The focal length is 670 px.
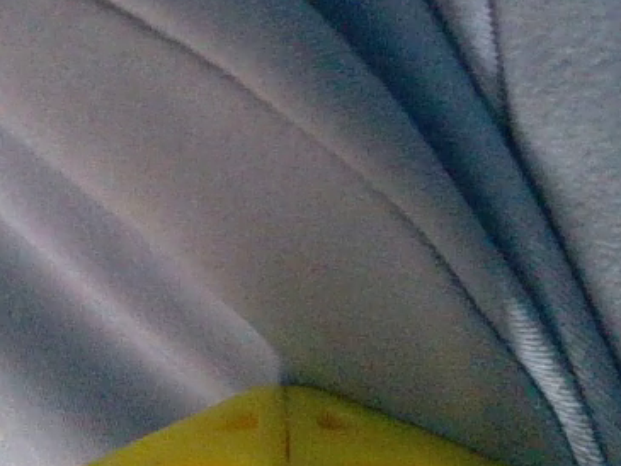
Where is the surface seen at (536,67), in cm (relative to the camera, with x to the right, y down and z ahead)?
(2.3, -1.7, 6.7)

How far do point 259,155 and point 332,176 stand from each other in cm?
1.2

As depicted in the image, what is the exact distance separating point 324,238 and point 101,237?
0.046 metres

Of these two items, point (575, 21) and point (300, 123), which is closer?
point (575, 21)

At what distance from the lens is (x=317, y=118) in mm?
88

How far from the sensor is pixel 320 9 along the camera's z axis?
87 millimetres

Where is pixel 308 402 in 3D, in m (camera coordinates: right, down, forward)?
(0.000, 0.021, 0.086)

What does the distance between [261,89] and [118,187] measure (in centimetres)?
3.2

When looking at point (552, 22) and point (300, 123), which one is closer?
point (552, 22)

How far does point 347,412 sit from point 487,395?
0.060 ft

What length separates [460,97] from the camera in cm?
8.0

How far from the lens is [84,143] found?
10.7 centimetres

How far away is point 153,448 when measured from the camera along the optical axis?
0.244 ft

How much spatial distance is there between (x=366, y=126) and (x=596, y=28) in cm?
3.1

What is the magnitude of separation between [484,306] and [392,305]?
0.042 ft

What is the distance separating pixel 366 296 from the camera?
0.094 meters

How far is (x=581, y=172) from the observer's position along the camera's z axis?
6.8 cm

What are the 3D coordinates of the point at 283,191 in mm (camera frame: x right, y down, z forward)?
(-4, -6, 96)

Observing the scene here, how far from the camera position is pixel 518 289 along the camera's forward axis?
0.269ft

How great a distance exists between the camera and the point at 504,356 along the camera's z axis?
8.5cm

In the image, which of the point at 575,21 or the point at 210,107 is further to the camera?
the point at 210,107
